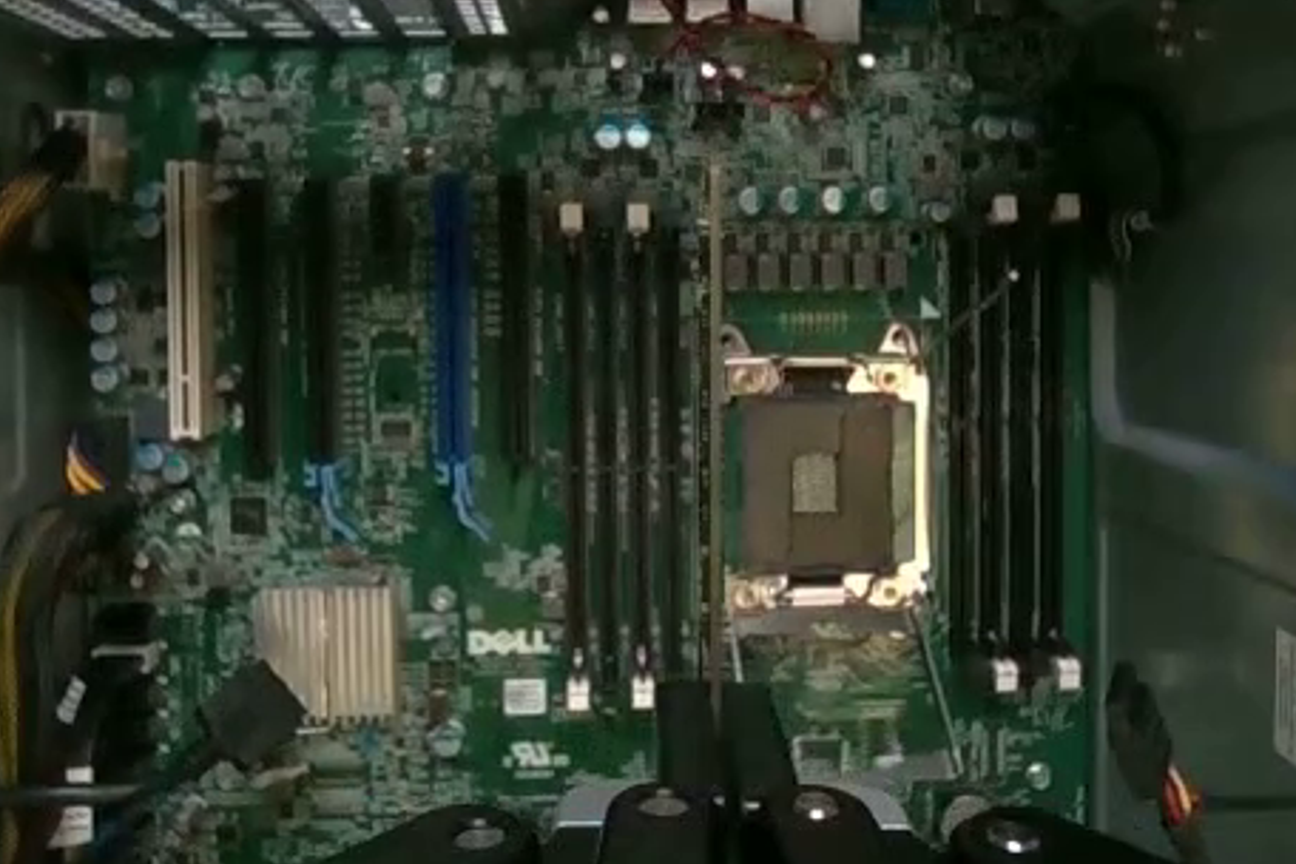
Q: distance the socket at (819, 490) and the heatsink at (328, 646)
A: 16.7 cm
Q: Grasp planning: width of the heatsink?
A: 4.4 cm
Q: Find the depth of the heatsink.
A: 35.8 cm
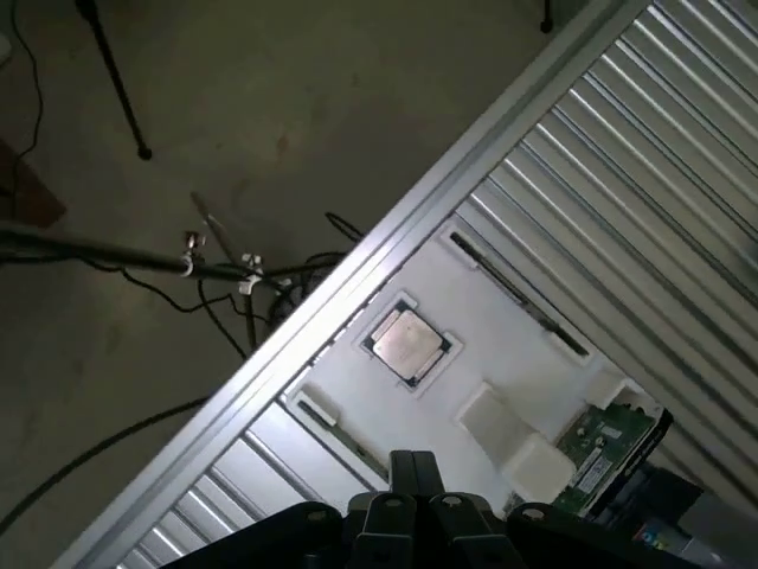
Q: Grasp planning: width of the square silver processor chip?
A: 5.2 cm
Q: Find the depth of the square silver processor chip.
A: 34.8 cm
